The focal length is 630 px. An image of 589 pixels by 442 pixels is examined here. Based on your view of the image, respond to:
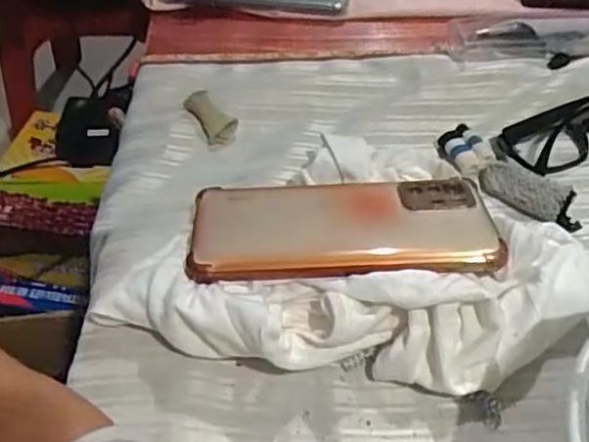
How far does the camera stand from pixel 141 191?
1.325 ft

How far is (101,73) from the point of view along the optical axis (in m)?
0.801

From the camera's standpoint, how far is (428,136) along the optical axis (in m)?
0.424

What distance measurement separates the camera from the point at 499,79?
1.459ft

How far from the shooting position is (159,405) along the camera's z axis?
29.9 cm

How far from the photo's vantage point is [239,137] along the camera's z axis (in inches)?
17.09

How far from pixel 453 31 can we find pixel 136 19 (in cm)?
37.9

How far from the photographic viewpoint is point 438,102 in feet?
1.448

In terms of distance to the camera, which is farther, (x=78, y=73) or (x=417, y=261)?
(x=78, y=73)

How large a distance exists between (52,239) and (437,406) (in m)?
0.572

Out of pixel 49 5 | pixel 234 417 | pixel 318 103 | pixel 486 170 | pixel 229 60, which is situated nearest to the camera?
pixel 234 417

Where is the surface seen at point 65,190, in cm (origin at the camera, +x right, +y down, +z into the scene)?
(-29.1, -3.9, 80.1)

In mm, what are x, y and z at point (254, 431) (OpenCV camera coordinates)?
(-19, 99, 296)

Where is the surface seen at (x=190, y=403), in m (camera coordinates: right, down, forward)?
(-0.050, 0.087, 0.300)

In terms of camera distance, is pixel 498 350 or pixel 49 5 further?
pixel 49 5

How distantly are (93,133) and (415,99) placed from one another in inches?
20.74

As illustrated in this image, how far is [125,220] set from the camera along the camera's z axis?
380 millimetres

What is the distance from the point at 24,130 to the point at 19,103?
0.149ft

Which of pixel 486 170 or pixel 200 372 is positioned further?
pixel 486 170

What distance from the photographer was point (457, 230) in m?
0.326

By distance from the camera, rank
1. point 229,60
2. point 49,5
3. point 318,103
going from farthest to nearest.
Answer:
point 49,5, point 229,60, point 318,103

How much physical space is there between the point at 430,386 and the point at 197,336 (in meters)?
0.113

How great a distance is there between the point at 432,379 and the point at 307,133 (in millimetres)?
200
